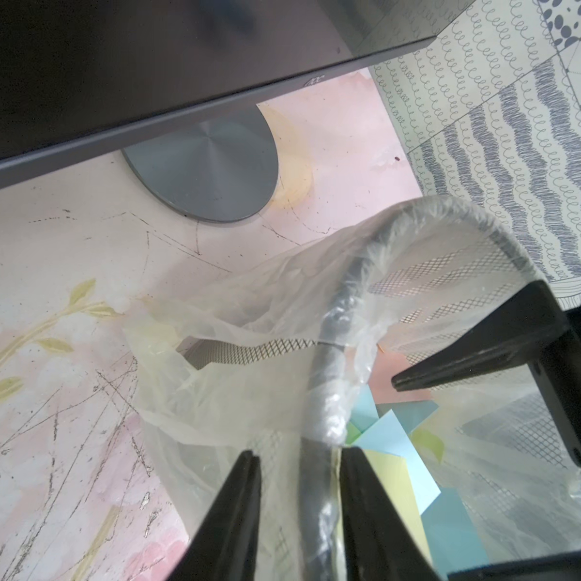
Determine whether the pale yellow sticky note at pixel x=389, y=466 is positioned to the right of the gripper in the frame. (yes/no)

Yes

What distance along the pointing axis separates the jaws from the pale yellow sticky note at pixel x=389, y=466 (meters)? A rough figure will do. Tell me briefly.

Around 0.07 meters forward.

